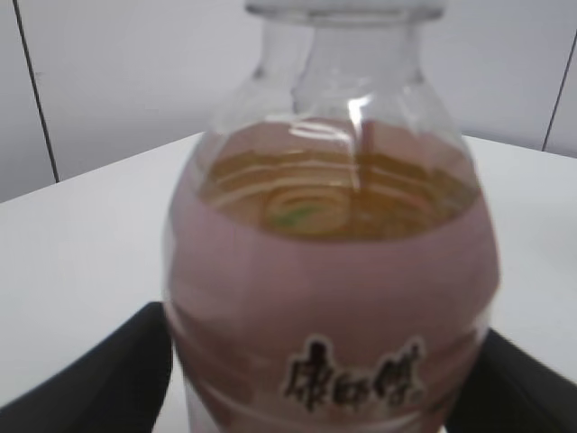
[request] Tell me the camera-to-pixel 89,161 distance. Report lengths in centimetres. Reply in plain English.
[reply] It's 49.7 centimeters away.
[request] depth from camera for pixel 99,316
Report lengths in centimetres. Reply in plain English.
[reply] Depth: 25.8 centimeters.
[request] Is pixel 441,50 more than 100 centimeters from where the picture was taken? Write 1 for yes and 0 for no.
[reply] 0
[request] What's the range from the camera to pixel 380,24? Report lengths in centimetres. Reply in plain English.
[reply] It's about 54.8 centimeters away.
